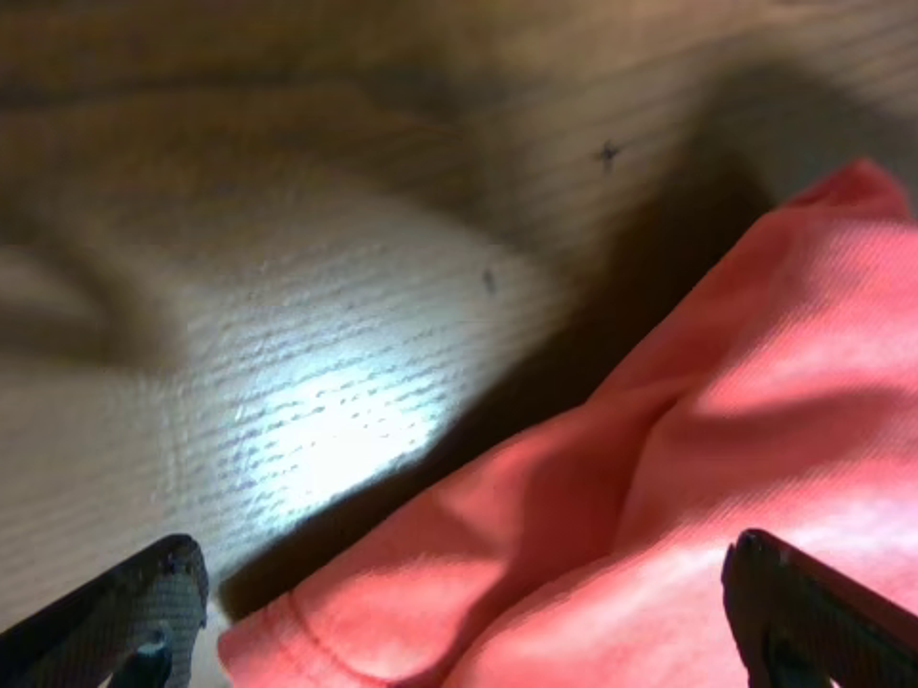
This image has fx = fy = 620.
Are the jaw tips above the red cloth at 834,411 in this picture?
no
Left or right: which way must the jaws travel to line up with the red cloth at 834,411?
right
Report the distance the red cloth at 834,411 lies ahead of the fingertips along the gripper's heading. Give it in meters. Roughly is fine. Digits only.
0.04
